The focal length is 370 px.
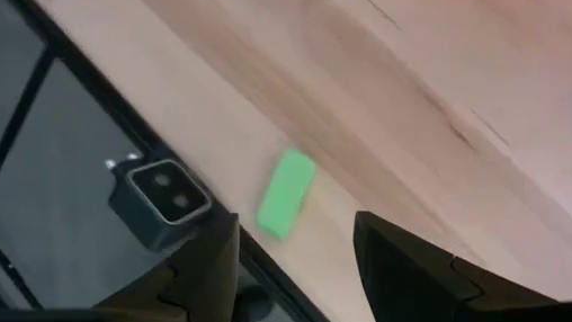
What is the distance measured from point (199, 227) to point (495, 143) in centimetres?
17.3

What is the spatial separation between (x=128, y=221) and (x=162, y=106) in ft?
0.271

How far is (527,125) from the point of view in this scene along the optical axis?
181 mm

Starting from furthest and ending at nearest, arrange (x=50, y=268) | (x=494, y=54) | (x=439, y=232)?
(x=50, y=268) → (x=439, y=232) → (x=494, y=54)

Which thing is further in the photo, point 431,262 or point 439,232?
point 439,232

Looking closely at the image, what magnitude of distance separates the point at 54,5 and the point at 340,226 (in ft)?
0.878

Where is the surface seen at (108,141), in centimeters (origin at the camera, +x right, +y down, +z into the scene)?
(-64.0, -7.1, 129.7)

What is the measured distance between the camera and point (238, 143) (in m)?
0.236

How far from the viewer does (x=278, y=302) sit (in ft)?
0.804

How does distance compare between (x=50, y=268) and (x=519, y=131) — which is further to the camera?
(x=50, y=268)

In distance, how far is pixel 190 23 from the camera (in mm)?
234

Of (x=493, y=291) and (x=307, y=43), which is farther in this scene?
(x=307, y=43)

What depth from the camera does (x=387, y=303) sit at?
8.4 centimetres

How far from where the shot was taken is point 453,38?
186mm

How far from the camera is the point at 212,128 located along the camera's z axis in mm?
241

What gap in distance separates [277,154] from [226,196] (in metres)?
0.047

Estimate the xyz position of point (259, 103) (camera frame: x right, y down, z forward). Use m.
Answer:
(-0.017, -0.035, 0.226)

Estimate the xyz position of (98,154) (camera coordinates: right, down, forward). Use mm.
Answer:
(-693, -23, 1325)

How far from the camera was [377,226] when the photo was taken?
0.304ft

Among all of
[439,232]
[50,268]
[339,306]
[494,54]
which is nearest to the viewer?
[494,54]

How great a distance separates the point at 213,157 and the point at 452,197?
145 mm

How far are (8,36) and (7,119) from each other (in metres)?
0.335

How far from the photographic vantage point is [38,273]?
155.0 centimetres
